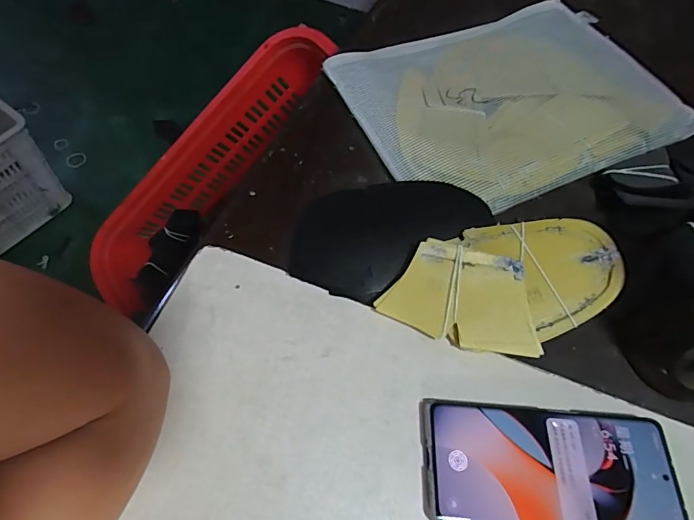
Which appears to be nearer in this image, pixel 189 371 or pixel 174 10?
pixel 189 371

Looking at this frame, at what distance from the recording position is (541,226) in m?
0.355

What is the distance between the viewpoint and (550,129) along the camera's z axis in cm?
42.3

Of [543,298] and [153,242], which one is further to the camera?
[153,242]

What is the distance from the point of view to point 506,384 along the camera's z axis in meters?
0.327

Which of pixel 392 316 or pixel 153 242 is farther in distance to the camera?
pixel 153 242

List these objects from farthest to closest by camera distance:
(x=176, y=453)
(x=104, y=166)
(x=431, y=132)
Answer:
(x=104, y=166)
(x=431, y=132)
(x=176, y=453)

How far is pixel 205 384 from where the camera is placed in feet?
0.975

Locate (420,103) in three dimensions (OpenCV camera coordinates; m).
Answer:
(0.072, -0.156, 0.439)

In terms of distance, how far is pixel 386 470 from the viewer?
28.9cm

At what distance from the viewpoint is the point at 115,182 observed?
4.100 ft

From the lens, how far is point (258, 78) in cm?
69.6

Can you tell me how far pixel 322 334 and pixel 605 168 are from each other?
313 mm

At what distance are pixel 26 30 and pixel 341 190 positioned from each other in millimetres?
1636

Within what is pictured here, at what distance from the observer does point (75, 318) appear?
19.9 centimetres

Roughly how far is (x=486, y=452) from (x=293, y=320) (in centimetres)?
16.1

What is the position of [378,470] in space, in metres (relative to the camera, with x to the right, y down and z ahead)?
(0.021, 0.141, 0.288)

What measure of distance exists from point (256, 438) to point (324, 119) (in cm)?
30.5

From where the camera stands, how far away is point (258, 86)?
2.323 ft

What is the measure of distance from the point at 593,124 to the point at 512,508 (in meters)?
0.345

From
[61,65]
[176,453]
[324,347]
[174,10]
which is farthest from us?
[174,10]

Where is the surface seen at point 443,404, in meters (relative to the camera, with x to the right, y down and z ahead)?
(0.067, 0.102, 0.309)

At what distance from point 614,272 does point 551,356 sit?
7.8 centimetres
